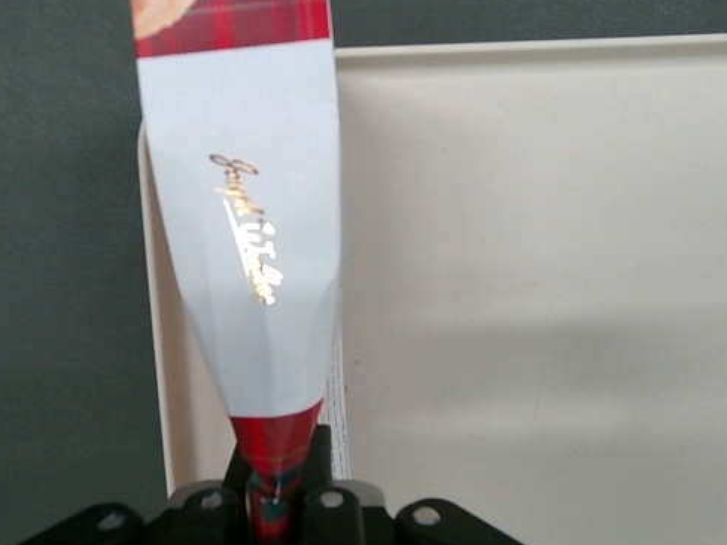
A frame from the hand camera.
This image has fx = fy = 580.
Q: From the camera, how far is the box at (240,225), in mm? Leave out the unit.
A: 114
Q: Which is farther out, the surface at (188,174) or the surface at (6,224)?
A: surface at (6,224)
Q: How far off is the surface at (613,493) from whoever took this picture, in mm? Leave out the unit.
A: 245
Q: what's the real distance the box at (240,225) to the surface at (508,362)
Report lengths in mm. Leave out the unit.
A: 151
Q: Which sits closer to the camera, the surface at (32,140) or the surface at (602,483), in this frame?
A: surface at (32,140)
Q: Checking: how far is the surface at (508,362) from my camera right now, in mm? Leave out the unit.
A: 233
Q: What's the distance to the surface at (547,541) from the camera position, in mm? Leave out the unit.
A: 243
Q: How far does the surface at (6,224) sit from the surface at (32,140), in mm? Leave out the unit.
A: 32
